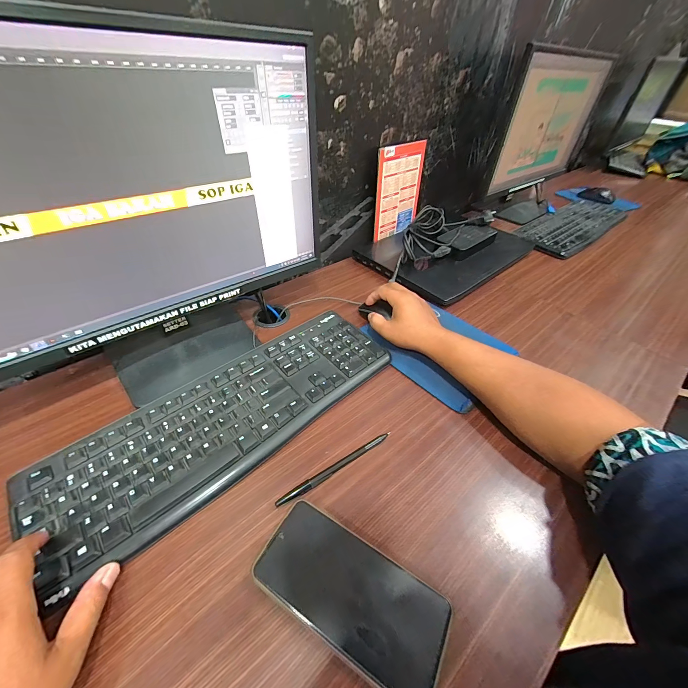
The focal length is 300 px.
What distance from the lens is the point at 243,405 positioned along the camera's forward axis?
1.240ft

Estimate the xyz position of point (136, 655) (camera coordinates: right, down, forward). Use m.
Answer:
(-0.163, 0.245, 0.235)

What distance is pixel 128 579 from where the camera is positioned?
10.58 inches

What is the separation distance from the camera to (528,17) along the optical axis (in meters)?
0.684

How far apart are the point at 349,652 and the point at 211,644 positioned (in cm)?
11.2

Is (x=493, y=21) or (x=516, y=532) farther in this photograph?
(x=493, y=21)

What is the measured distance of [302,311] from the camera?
1.817ft

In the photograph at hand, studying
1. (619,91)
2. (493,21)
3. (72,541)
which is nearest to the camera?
(72,541)

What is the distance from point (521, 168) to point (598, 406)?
0.775 m

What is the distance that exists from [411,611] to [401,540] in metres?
0.054

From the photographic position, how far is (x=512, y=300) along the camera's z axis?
1.884ft

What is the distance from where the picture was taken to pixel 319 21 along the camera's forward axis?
0.430 meters

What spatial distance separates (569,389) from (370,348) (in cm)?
24.9

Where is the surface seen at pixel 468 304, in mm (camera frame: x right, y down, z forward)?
(244, -78, 586)

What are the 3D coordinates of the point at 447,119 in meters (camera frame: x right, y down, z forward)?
(0.244, -0.528, 0.703)

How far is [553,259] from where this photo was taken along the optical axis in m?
0.711

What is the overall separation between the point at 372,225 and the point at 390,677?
0.714m

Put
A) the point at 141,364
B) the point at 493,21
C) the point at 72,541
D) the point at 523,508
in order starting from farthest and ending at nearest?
the point at 493,21 > the point at 141,364 > the point at 523,508 > the point at 72,541

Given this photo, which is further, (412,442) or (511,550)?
(412,442)

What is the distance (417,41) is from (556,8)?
0.506 meters

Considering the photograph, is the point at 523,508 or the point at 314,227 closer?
the point at 523,508

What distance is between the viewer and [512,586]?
0.893 feet

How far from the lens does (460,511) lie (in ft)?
1.042
